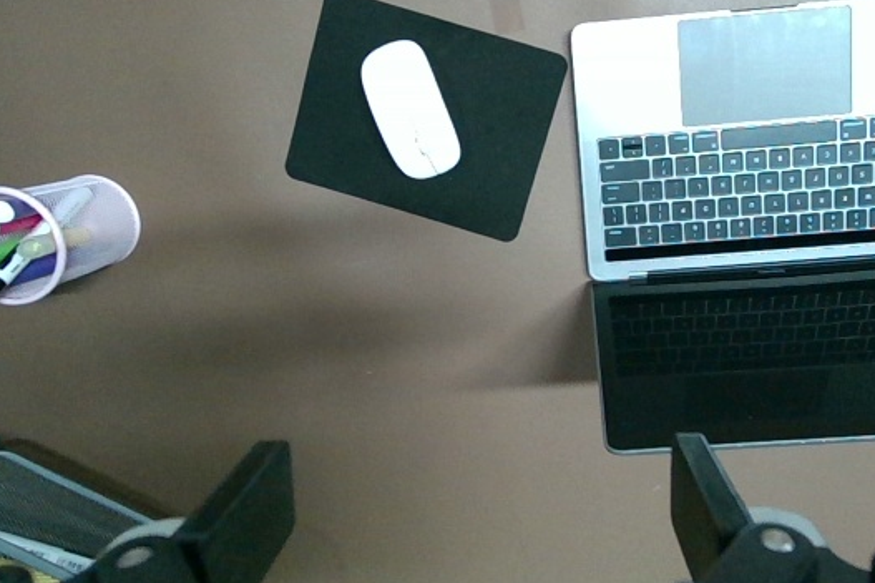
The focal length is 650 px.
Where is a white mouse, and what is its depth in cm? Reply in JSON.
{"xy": [400, 88], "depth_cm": 51.0}
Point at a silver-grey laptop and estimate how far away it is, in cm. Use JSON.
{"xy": [777, 138], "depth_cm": 51.4}
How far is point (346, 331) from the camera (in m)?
0.569
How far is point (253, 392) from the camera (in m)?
0.584
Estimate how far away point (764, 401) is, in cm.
38.2
